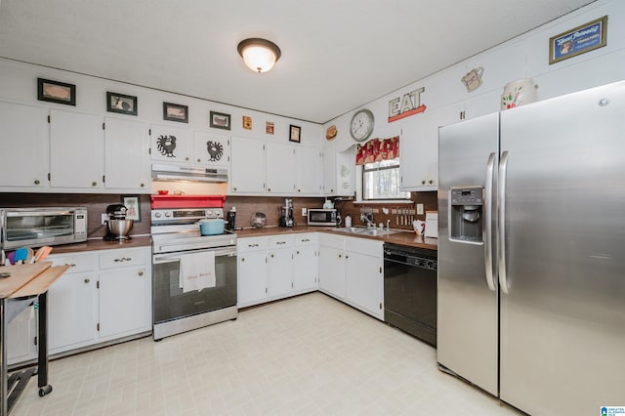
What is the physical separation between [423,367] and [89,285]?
2.92m

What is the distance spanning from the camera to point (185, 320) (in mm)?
2523

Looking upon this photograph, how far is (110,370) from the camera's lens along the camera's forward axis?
77.7 inches

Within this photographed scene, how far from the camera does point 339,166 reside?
388cm

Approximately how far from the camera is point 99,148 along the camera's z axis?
8.38ft

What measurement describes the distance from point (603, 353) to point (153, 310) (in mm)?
3187

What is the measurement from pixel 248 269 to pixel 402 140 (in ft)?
7.68

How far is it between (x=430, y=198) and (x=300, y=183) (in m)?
1.88

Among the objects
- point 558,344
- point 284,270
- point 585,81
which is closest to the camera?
point 558,344

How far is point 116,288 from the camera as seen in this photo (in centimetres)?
232

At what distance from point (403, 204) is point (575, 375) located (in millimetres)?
2087

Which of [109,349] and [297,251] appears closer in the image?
[109,349]

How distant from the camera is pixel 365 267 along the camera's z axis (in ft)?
9.25

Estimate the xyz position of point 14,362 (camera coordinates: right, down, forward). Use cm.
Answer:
(-236, 122, 198)

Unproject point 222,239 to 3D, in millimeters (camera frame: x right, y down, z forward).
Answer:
(-989, 348, 2740)

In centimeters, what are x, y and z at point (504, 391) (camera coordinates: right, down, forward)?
(120, 114, 156)

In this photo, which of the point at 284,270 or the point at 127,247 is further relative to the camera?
the point at 284,270

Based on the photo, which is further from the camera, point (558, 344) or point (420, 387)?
point (420, 387)

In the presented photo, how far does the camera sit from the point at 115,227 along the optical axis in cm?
258

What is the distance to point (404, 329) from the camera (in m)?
2.45

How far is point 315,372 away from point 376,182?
2595 mm

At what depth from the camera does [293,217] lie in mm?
4027

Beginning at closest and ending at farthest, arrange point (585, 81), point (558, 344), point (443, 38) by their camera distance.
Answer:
point (558, 344) → point (585, 81) → point (443, 38)
